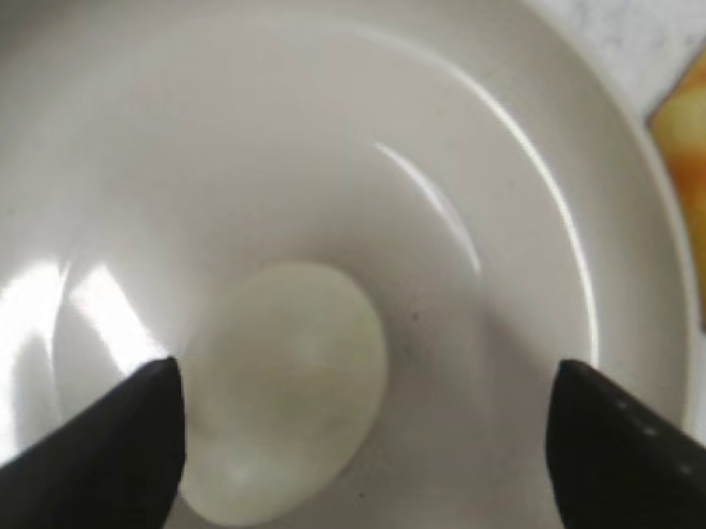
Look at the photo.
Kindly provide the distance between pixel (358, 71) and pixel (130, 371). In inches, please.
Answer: About 4.1 in
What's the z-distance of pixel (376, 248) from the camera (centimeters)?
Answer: About 18.3 cm
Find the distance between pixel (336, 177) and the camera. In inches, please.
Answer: About 7.2 in
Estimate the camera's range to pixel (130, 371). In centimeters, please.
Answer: About 17.1 cm
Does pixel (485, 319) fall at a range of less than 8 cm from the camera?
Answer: No
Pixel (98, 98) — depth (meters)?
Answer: About 0.171 m
